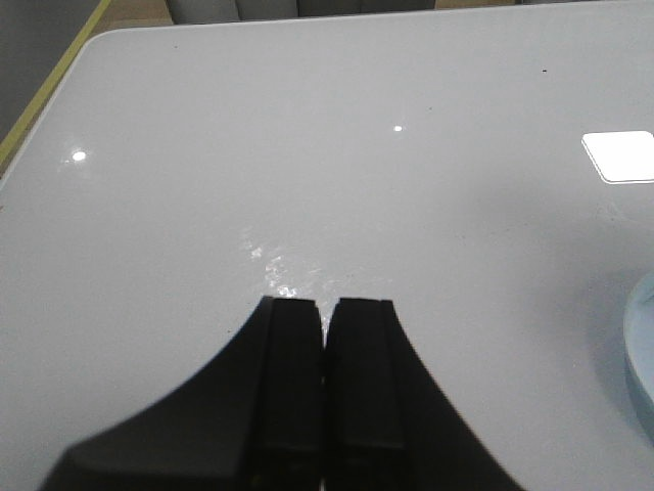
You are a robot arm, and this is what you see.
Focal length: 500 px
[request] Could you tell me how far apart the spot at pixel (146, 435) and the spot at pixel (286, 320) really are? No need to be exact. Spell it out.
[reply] Forty-four millimetres.
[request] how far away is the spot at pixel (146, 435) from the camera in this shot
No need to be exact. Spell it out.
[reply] Sixty-four millimetres.
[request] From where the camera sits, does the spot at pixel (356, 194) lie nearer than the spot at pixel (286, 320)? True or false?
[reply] False.
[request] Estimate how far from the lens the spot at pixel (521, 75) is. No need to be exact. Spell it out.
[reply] Six hundred twenty-five millimetres.
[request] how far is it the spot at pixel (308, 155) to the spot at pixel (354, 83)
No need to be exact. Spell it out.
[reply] One hundred forty-nine millimetres.
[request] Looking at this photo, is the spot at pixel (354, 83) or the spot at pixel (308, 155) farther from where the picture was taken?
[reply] The spot at pixel (354, 83).
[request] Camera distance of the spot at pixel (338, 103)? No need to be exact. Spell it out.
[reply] Six hundred six millimetres.
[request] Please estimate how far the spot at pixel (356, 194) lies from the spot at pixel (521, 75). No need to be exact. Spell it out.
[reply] Two hundred ninety-three millimetres.
